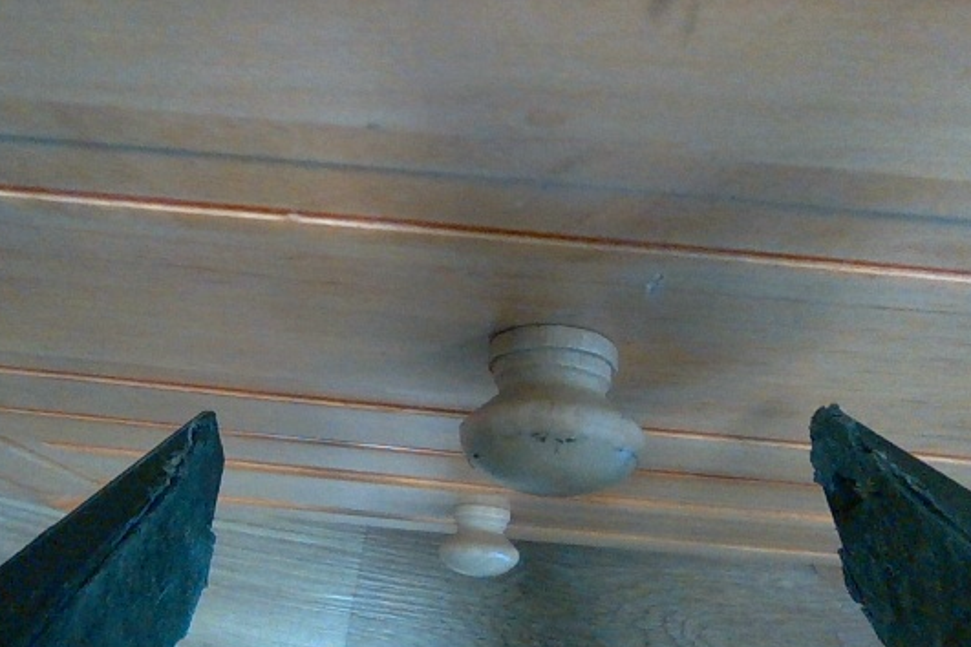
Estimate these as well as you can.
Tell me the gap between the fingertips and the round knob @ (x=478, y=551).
152 mm.
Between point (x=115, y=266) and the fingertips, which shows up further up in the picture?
Point (x=115, y=266).
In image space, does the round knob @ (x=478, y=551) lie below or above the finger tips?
Below.
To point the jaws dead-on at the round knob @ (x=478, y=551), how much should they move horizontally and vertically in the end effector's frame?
Right by 2 mm, down by 128 mm.
